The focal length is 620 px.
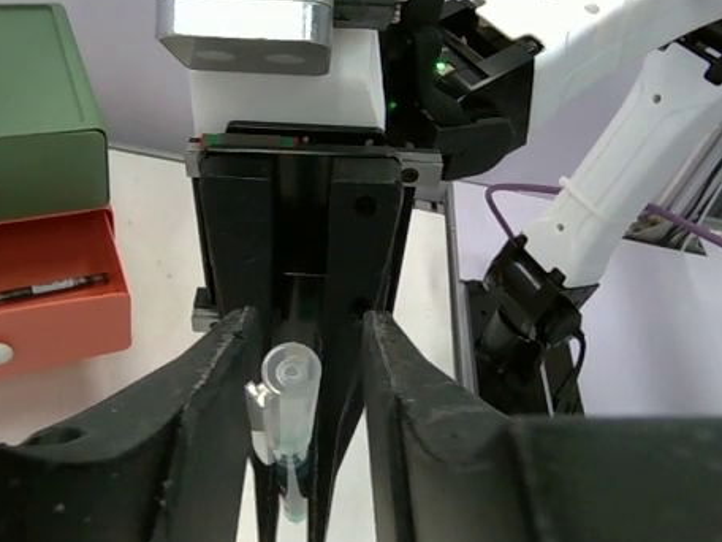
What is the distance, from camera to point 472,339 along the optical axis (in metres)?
0.643

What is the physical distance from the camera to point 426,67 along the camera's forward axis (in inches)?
10.46

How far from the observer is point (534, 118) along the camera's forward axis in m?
0.322

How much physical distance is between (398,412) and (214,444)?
0.037 metres

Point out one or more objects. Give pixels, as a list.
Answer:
- dark pen (11, 295)

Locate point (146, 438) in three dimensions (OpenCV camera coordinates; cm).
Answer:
(-2.5, 2.0, 7.2)

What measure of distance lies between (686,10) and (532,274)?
0.806ft

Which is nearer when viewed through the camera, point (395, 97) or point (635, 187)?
point (395, 97)

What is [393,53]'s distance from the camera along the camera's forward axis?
262mm

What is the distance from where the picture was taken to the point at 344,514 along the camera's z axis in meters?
0.497

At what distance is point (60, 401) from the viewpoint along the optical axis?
20.06 inches

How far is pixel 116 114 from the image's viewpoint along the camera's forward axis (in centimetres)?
79.1

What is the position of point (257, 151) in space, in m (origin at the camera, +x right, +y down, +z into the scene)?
(-0.031, -0.035, 0.182)

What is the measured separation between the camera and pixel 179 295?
61.8cm

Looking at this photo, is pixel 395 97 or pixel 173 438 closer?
pixel 173 438

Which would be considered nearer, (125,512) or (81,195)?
(125,512)

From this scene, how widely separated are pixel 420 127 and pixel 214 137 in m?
0.119

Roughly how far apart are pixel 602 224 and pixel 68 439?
0.483 metres
